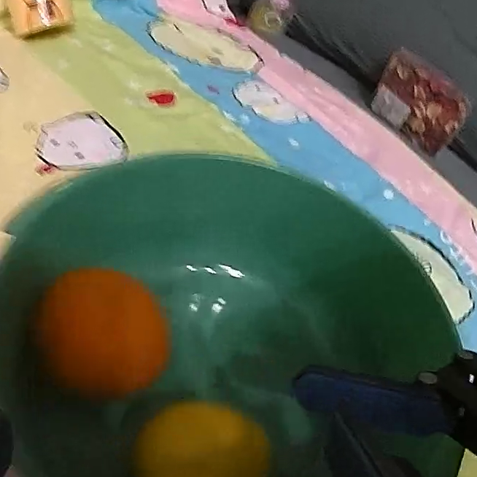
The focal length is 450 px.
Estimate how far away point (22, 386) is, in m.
0.164
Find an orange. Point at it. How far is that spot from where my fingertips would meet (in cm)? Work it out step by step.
Where the fingertips would meet: pixel (173, 410), depth ≈ 13.1 cm
Orange: pixel (101, 327), depth ≈ 16.5 cm
Forward = object depth − fingertip depth = 16.5 − 13.1 = 3.4 cm
Right of the fingertips ≈ -2.7 cm
Down from the fingertips ≈ -2.2 cm
Distance = √(forward² + right² + down²) = √(3.4² + (-2.7)² + (-2.2)²) = 4.9 cm
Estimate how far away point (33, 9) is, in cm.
38.8
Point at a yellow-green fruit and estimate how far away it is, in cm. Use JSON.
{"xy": [202, 459], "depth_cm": 15.0}
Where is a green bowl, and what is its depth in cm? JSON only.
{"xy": [271, 278], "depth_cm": 26.4}
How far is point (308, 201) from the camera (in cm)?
23.8
